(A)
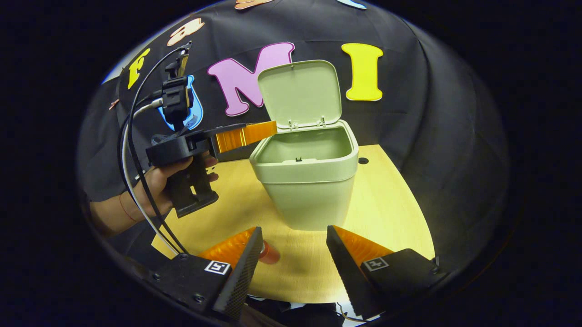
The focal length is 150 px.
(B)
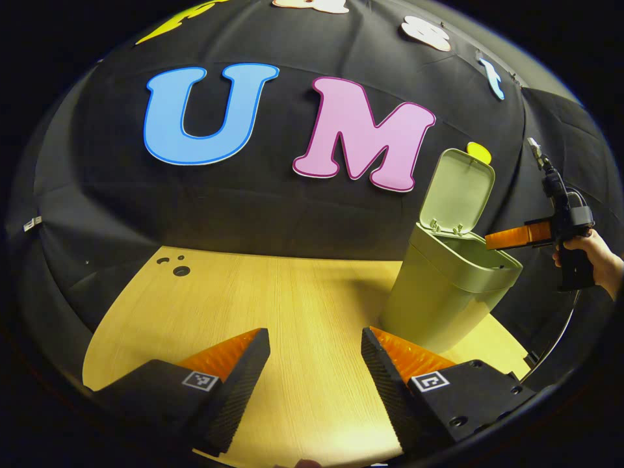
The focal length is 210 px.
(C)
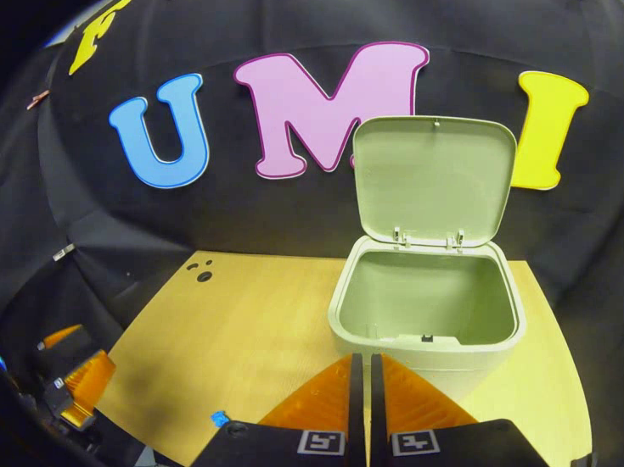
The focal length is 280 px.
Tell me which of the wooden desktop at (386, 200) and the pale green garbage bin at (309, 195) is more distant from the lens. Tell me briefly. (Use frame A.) I'd go with the wooden desktop.
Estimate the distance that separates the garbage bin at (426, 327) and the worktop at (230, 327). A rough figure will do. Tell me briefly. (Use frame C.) My estimate is 452 mm.
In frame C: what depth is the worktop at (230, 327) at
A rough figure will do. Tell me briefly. Estimated at 613 mm.
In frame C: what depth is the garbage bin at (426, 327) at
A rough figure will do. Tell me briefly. Roughly 452 mm.
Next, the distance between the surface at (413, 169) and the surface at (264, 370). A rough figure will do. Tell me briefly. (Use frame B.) They're about 658 mm apart.
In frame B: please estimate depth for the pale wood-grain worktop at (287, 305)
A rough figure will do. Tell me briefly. 481 mm or so.
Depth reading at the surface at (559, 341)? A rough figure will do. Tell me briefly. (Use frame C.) Approximately 356 mm.
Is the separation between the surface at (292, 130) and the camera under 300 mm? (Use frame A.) No.
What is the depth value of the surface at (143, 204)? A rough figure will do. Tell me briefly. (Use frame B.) 445 mm.
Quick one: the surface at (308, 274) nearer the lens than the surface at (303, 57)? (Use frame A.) Yes.
